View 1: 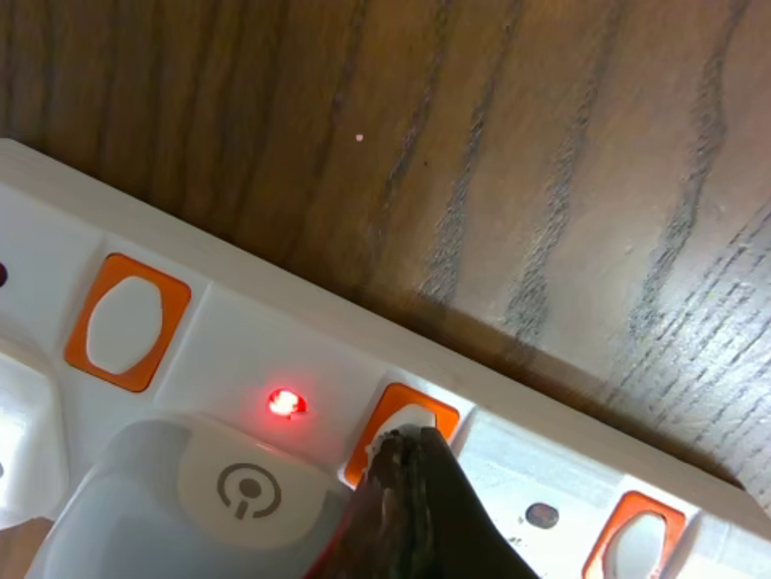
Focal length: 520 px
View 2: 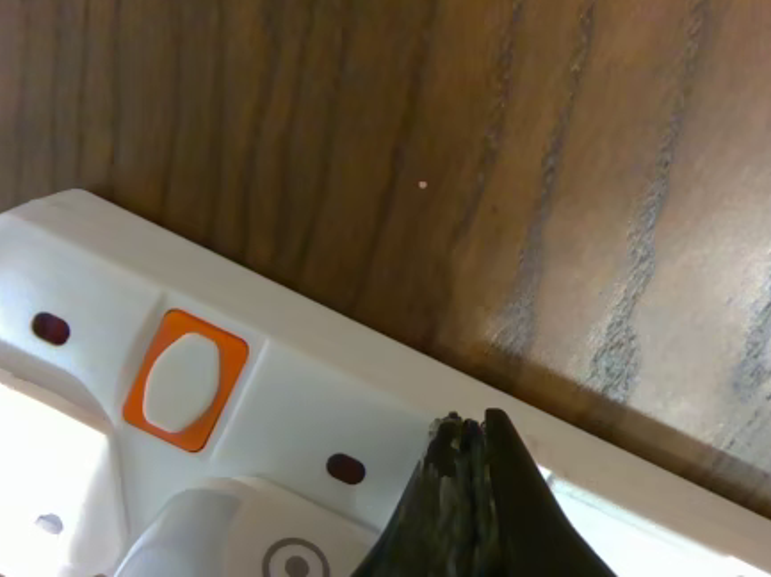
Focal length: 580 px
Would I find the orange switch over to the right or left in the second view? Left.
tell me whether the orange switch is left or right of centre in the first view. Left.
